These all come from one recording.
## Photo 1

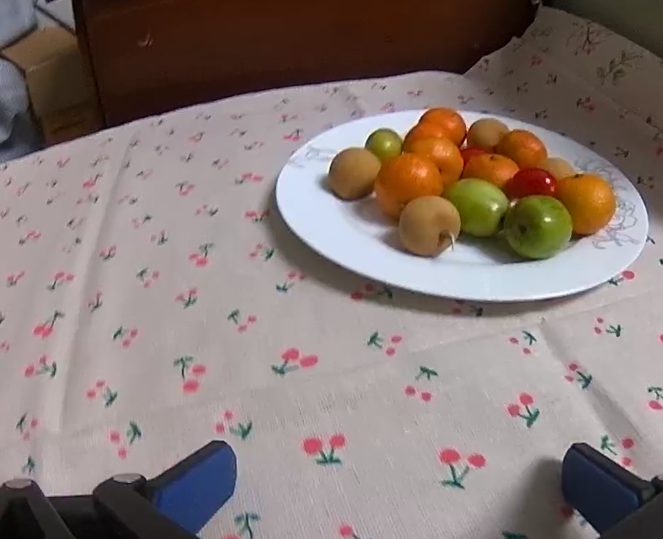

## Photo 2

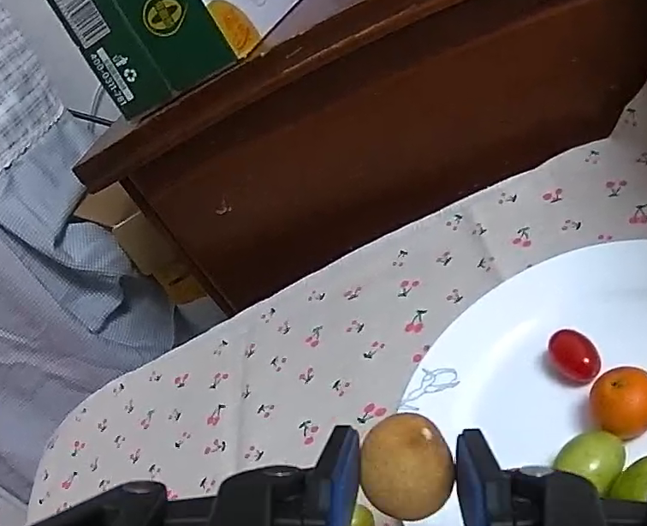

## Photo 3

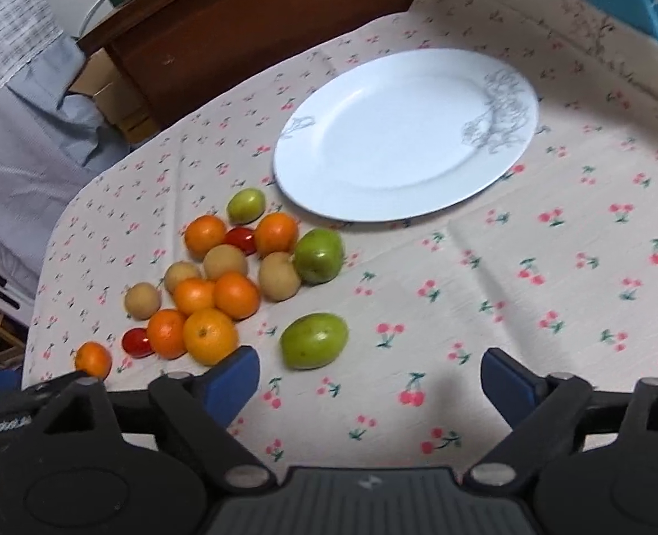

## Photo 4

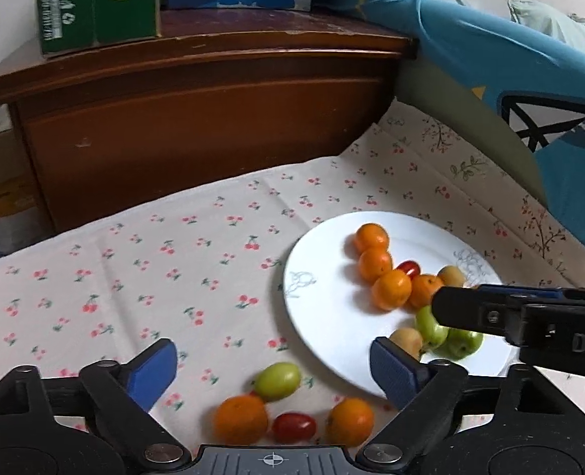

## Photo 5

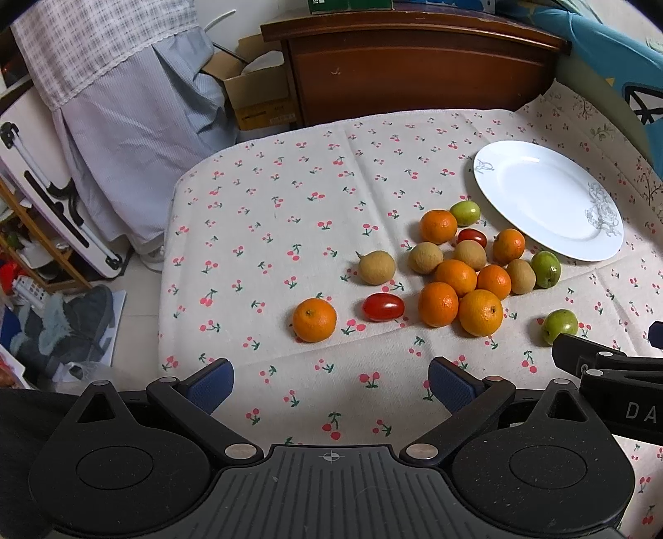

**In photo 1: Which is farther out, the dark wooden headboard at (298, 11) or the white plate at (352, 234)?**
The dark wooden headboard

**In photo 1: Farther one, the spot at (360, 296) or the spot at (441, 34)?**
The spot at (441, 34)

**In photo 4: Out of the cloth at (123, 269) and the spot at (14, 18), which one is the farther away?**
The spot at (14, 18)

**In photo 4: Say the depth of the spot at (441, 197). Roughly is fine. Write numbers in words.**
Forty centimetres

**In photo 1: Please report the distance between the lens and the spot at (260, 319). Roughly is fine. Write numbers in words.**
Twenty-one centimetres

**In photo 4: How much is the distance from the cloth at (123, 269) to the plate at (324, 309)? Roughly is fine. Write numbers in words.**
Seventeen centimetres

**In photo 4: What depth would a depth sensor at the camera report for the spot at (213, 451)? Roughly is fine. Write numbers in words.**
Six centimetres

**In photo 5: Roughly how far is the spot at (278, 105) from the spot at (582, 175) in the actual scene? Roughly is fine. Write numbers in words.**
Fifty-six centimetres

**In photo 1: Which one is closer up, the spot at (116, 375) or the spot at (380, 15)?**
The spot at (116, 375)

